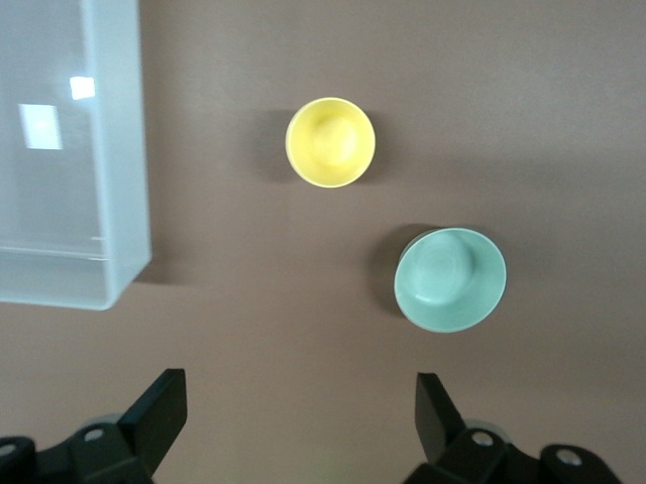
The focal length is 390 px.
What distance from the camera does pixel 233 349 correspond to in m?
0.49

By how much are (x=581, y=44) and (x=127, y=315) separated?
584mm

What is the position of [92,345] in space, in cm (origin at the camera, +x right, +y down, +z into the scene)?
(-29.7, 12.6, 49.2)

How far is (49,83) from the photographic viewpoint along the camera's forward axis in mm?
403

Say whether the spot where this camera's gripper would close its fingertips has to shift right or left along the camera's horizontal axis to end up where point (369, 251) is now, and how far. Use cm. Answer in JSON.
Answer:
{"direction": "right", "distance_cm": 6.1}

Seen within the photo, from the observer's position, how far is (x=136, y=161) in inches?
16.12

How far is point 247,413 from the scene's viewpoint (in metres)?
0.52

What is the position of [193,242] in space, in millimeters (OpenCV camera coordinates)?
(-153, -4, 451)

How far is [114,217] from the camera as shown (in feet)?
1.21

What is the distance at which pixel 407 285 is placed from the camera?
458 millimetres

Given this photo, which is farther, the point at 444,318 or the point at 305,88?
the point at 444,318

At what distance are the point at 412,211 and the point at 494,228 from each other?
0.10 metres

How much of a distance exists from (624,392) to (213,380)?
1.751 ft

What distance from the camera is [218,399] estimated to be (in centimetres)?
51.4

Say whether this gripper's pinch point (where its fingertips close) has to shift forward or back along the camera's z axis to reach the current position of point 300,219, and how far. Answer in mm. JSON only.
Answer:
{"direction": "forward", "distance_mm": 278}

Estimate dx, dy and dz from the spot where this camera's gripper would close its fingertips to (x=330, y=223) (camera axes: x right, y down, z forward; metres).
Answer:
(0.015, -0.088, 0.279)

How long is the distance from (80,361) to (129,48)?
1.258 feet

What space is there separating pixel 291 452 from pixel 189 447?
0.464ft

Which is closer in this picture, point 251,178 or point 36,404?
point 251,178

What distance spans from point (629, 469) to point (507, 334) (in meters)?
0.29

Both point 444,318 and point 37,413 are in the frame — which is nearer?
point 444,318

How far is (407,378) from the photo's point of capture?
19.75 inches

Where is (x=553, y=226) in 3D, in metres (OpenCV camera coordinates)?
(0.258, -0.023, 0.441)

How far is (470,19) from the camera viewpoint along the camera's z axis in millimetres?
382

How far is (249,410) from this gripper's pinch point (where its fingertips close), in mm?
398

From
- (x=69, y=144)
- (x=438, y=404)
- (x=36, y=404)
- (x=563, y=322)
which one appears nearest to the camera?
(x=438, y=404)

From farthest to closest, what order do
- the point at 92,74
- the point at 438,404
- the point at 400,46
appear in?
the point at 400,46 → the point at 92,74 → the point at 438,404
